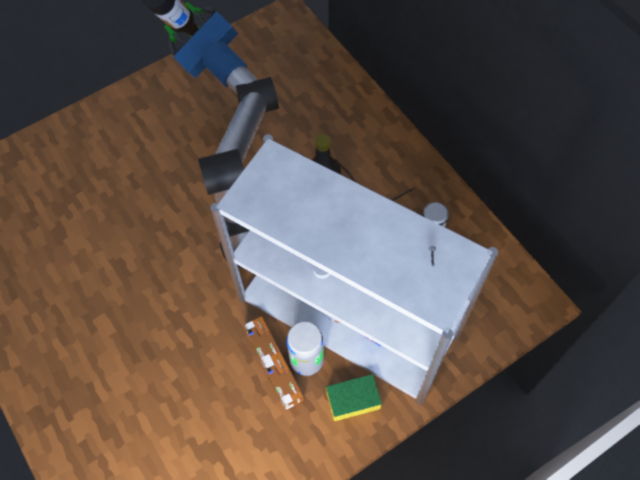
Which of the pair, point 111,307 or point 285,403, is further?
point 111,307

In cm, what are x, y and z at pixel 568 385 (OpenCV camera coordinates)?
(83.8, 49.1, 246.5)

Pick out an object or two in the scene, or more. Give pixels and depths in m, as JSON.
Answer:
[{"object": "jar", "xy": [305, 348], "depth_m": 1.411}, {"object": "sponge", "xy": [353, 397], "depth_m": 1.477}]

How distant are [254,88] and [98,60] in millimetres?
1834

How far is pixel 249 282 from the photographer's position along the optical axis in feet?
5.370

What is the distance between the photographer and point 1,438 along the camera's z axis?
241.5 cm

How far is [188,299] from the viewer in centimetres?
162.1

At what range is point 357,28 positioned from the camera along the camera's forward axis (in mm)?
2096

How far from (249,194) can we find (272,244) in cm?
20.1

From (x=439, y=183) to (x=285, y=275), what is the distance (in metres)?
0.528

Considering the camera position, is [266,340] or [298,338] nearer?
[298,338]

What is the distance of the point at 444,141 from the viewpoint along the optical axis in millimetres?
2000

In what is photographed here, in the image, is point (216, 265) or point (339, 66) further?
point (339, 66)

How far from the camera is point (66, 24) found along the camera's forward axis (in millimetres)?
3225

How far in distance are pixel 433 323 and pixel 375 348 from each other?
0.415 metres

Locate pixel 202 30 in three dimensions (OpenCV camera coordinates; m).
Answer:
(-0.257, -0.459, 1.601)

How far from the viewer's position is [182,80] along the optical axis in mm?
1896

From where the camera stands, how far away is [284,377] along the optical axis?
1498 millimetres
